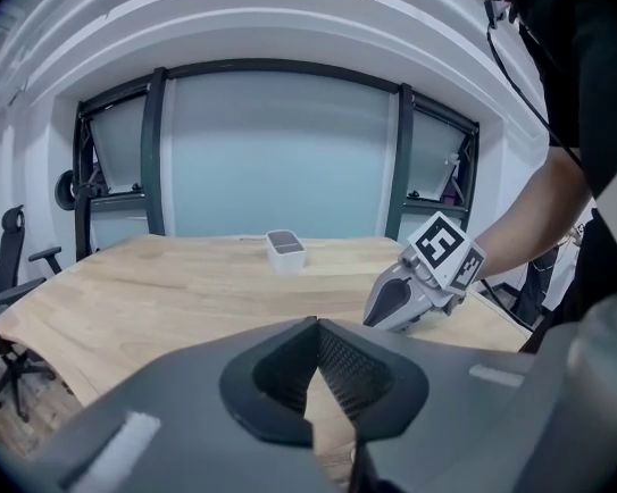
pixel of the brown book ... Not found
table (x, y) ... x=259, y=294
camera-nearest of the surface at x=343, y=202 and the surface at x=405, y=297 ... The surface at x=405, y=297
